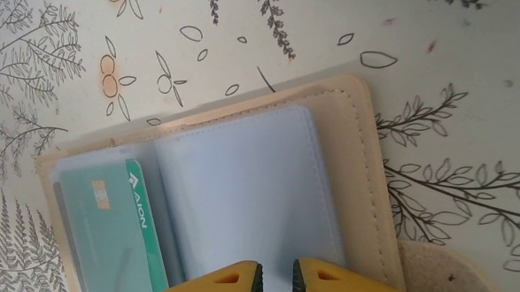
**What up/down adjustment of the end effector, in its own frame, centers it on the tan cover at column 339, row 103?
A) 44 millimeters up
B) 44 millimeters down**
A

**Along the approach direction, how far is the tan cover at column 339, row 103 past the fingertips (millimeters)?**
14 millimeters

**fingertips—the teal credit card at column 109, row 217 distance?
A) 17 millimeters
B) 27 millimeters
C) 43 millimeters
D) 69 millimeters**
D

